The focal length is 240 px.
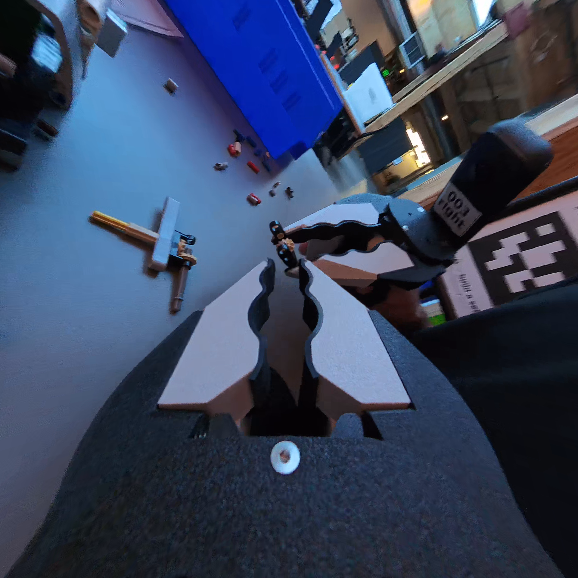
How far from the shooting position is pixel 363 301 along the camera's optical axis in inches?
8.31

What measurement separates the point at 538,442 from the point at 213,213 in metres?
0.285

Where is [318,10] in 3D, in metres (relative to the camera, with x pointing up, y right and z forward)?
(2.673, 0.285, 2.327)

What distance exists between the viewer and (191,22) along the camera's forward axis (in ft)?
0.928

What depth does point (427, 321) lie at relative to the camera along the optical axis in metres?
0.295

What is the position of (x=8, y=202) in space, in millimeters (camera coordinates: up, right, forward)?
(37, -120, 104)

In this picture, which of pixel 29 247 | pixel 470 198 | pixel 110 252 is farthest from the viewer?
pixel 470 198

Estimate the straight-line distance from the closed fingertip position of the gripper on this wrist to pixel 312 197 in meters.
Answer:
0.315

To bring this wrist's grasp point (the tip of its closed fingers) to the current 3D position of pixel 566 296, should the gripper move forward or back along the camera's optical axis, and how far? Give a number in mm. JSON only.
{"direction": "forward", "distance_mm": 76}

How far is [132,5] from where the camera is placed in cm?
22.3

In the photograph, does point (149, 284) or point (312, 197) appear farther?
point (312, 197)

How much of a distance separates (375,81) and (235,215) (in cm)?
415.6

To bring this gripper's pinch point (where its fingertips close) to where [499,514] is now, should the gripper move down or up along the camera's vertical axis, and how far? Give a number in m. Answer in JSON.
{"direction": "down", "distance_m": 0.057}

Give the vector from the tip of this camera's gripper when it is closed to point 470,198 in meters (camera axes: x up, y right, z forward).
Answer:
(0.056, 0.142, 0.036)

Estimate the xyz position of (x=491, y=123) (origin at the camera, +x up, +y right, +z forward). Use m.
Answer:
(3.303, 4.041, 4.833)

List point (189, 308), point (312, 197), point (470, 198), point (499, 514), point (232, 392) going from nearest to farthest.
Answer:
point (499, 514), point (232, 392), point (189, 308), point (470, 198), point (312, 197)

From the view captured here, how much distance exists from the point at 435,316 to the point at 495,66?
638.7cm

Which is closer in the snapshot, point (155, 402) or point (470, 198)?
point (155, 402)

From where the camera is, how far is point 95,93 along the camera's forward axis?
0.159 metres

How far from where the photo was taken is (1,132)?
8.5cm

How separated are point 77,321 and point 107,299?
0.63 inches

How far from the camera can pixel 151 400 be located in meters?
0.064

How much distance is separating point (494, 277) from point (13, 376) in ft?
2.240

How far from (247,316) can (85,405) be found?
0.077 meters

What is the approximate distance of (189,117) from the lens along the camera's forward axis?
231 millimetres

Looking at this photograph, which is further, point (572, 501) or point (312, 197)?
point (312, 197)

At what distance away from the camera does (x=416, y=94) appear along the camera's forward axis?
4.083 metres
